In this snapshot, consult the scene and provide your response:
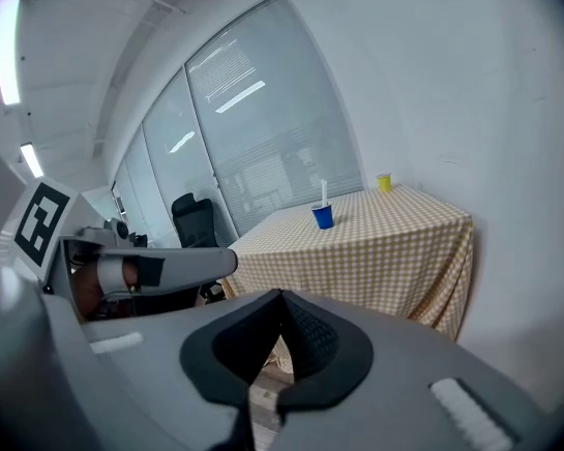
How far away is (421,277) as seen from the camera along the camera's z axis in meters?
0.325

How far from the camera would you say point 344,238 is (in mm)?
391

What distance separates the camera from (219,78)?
0.884 m

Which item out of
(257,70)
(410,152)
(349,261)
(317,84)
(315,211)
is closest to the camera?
(349,261)

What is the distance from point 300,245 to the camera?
44.1cm

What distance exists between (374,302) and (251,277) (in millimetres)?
403

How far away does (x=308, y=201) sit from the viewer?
1.019 metres

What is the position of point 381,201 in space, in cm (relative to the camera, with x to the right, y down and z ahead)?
(39.1, -9.2, 55.0)

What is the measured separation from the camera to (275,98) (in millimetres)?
826

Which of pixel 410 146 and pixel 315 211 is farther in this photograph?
pixel 410 146

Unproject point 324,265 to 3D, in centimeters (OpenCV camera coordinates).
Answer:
(11.5, 11.0, 41.5)

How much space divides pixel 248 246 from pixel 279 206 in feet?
1.962

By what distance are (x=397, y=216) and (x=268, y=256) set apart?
39.6cm

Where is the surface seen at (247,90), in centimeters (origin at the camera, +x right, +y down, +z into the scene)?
(-24.2, -94.1, 86.2)

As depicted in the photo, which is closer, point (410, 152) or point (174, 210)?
point (410, 152)

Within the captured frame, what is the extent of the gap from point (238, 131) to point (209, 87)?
0.528 meters

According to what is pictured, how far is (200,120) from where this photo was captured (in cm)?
109.3

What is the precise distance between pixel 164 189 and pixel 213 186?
932 millimetres

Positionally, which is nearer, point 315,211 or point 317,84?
point 315,211

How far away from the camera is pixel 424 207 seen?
0.365 meters

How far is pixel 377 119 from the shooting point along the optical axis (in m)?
0.652

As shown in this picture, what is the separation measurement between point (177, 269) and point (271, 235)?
519 millimetres

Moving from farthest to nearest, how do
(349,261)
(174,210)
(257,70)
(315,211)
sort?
1. (174,210)
2. (257,70)
3. (315,211)
4. (349,261)
